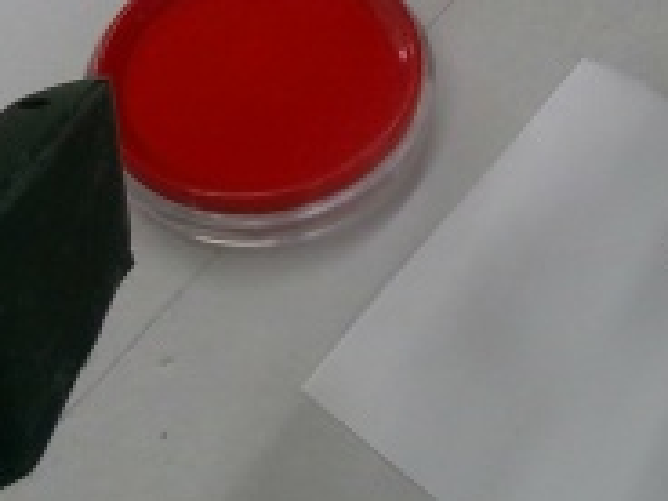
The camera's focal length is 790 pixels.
1. The spot at pixel (x=324, y=136): more than 260 mm from the lens or not? Reply YES or NO.
NO
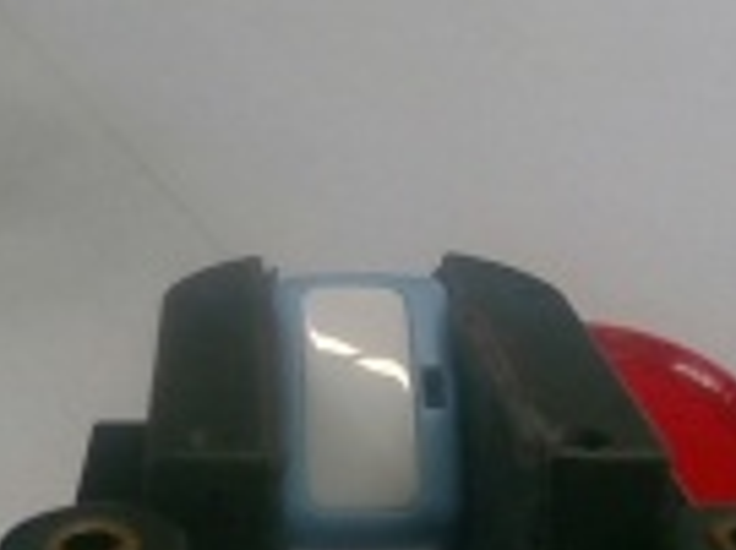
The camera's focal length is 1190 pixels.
2. The spot at pixel (x=733, y=285): more than 100 mm from the lens or not? Reply YES or NO.
YES
